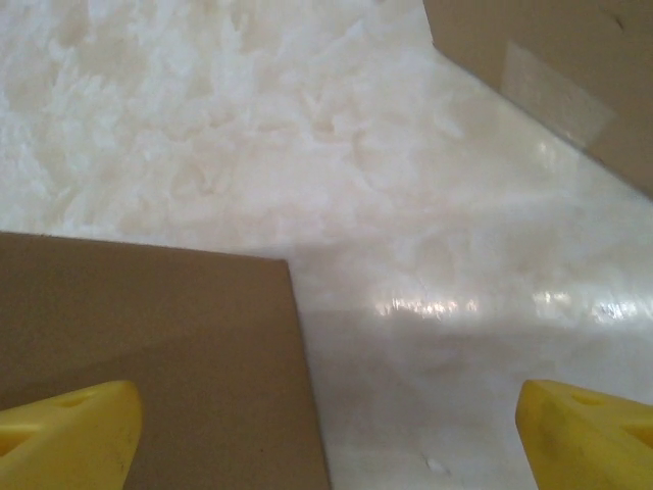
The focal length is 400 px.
Q: In this photo, does the surface at column 455, row 137 lie less than 30 cm from the point the shot was taken from? Yes or no?
A: Yes.
Q: Say whether the surface at column 569, row 250 sits closer to the lens than the surface at column 115, row 331 does. Yes or no?
A: No.
Q: what is distance between the surface at column 388, row 446 and the surface at column 0, row 384
Reply in plain English.
A: The real-world distance between the surface at column 388, row 446 and the surface at column 0, row 384 is approximately 16.9 cm.
